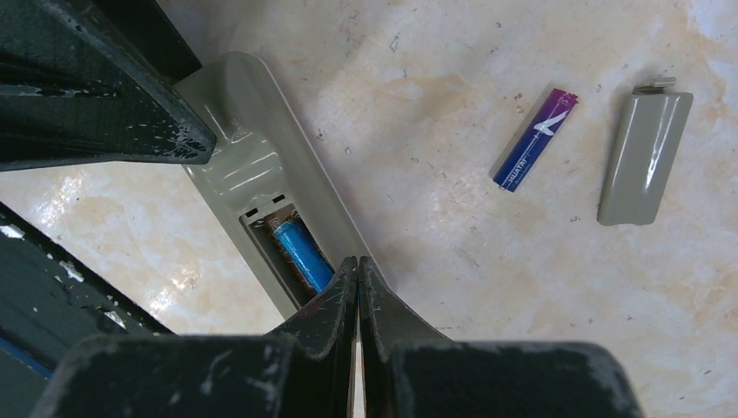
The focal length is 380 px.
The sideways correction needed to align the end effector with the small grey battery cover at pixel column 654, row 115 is 11.4 cm right.
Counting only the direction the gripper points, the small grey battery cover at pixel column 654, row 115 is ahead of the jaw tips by 4.0 cm.
